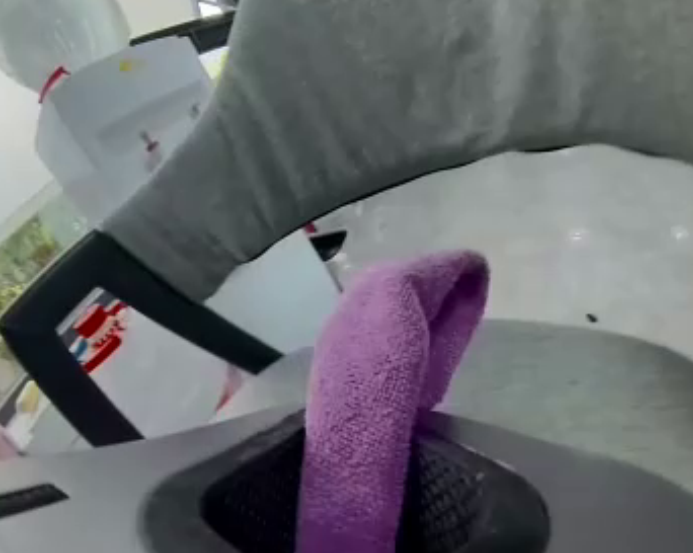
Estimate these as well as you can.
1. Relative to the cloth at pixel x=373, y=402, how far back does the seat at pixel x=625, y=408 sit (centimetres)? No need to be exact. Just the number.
5
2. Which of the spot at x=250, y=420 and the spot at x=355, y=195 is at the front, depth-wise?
spot at x=250, y=420
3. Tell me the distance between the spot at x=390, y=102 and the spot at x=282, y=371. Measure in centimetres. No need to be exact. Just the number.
26
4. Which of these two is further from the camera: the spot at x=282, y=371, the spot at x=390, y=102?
spot at x=282, y=371
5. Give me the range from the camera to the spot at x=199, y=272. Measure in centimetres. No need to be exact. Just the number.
26
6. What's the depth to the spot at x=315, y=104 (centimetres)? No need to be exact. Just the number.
24
